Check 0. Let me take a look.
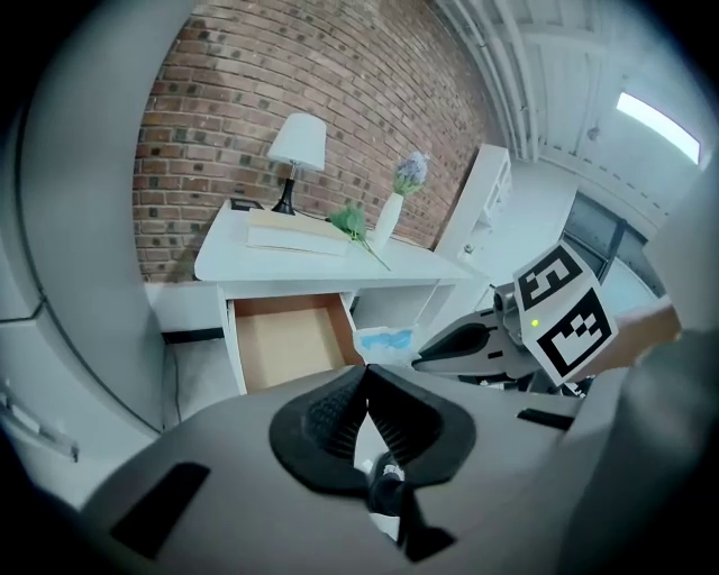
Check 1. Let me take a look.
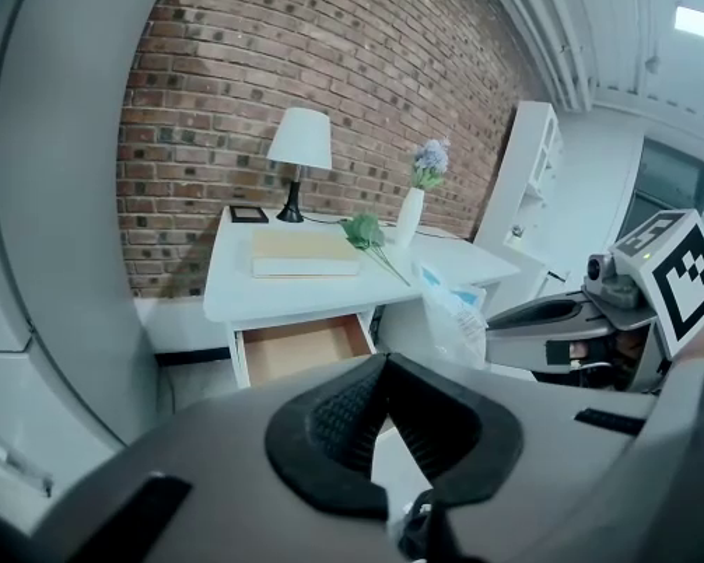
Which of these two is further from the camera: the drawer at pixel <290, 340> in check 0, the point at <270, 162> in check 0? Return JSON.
{"estimate": "point at <270, 162> in check 0"}
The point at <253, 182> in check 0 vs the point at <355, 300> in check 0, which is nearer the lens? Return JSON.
{"estimate": "point at <253, 182> in check 0"}
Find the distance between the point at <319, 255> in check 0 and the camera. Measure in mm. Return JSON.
{"estimate_mm": 361}
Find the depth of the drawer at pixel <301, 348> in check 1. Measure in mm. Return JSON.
{"estimate_mm": 555}
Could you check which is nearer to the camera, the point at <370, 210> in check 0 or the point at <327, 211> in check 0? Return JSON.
{"estimate": "point at <327, 211> in check 0"}
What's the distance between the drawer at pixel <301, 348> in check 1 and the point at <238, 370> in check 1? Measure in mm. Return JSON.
{"estimate_mm": 181}
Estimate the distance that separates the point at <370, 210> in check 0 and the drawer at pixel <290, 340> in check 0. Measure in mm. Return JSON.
{"estimate_mm": 906}
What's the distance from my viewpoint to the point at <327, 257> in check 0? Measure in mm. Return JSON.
{"estimate_mm": 367}
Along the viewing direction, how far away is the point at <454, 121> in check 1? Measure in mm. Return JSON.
{"estimate_mm": 953}
